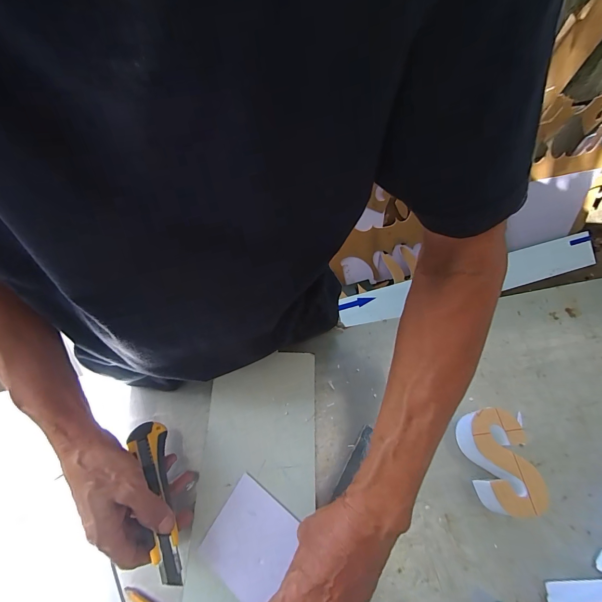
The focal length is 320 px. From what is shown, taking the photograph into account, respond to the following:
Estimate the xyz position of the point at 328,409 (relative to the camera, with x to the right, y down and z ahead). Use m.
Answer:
(0.037, 0.145, 0.435)

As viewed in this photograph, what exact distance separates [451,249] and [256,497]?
343 mm

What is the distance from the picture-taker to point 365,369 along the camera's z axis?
1.509 feet

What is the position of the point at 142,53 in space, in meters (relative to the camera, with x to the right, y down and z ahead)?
(-0.068, -0.106, 0.139)

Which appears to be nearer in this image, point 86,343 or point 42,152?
point 42,152

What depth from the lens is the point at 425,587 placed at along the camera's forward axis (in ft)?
1.149

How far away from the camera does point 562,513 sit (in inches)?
15.07

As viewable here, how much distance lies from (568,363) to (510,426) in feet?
0.564

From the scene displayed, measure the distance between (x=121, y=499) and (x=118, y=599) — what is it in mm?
140

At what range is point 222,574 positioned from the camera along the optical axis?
0.346m

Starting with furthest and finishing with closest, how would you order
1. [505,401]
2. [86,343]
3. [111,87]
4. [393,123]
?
[505,401]
[86,343]
[393,123]
[111,87]

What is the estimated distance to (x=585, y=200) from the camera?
141.3cm

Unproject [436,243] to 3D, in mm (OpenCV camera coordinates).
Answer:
(110, -47, 263)

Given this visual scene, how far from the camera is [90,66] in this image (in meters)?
0.140

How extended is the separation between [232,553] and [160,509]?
0.101 m

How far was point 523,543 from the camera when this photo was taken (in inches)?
14.57

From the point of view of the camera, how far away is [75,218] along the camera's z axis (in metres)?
0.199

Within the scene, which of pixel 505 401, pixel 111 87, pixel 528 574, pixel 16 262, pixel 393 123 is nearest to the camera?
pixel 111 87

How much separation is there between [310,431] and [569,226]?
171.3 centimetres

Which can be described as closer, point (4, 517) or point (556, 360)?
point (4, 517)

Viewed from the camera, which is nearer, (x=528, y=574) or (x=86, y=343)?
(x=86, y=343)

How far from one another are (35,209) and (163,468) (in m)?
0.298

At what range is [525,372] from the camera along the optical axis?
46.4 cm
